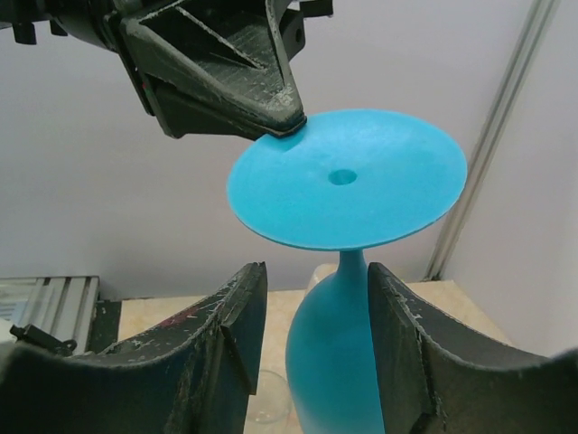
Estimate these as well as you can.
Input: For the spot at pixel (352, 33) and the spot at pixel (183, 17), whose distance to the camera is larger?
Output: The spot at pixel (352, 33).
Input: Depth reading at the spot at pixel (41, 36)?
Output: Approx. 51.9cm.
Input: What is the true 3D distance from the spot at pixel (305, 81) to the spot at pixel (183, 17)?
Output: Approx. 48.6cm.
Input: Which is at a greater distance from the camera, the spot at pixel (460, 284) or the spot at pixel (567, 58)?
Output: The spot at pixel (460, 284).
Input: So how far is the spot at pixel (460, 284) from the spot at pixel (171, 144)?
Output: Approx. 68.1cm.
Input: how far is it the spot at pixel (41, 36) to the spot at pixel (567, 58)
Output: Approx. 79.7cm.
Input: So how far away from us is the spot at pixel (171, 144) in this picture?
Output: Approx. 63.0cm.
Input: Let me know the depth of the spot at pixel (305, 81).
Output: Approx. 63.4cm.
